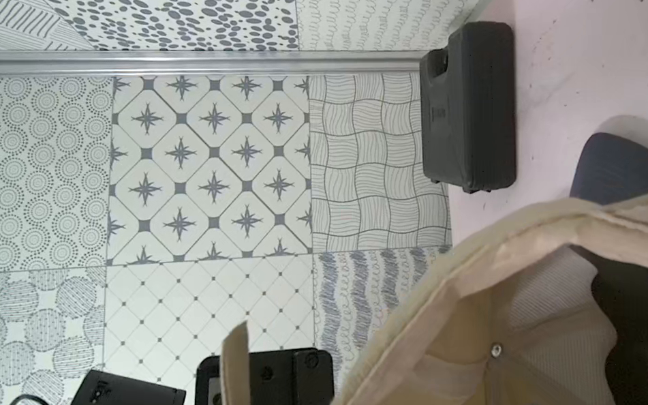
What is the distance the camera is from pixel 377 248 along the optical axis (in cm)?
84.8

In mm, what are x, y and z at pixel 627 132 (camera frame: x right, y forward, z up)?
(238, 321, 51)

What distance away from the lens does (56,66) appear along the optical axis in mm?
847

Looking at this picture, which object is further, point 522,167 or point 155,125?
point 155,125

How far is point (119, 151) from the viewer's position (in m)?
0.857

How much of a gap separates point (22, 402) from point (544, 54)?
2.941ft

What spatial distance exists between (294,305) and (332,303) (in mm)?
67

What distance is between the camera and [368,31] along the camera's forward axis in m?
0.767

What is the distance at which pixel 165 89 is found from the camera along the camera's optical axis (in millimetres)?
868

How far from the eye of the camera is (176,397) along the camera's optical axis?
30.4 cm

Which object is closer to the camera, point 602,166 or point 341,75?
point 602,166

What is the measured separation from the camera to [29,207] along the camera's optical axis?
33.25 inches

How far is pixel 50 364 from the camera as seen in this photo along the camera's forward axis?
82.4 centimetres

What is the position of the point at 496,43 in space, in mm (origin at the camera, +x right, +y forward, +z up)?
(205, 505, 176)

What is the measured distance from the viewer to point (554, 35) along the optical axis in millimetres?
419

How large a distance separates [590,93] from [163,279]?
2.345ft

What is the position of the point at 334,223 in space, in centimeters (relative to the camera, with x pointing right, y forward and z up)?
(2.6, 85.2, -3.3)

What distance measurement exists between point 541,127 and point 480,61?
10.6 cm

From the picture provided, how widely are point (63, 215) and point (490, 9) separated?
2.446 feet

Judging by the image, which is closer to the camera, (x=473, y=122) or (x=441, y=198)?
(x=473, y=122)

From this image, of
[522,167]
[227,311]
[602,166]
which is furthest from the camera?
[227,311]

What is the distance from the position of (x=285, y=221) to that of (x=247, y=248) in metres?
0.078

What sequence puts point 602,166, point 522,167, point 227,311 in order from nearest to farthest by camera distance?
point 602,166
point 522,167
point 227,311
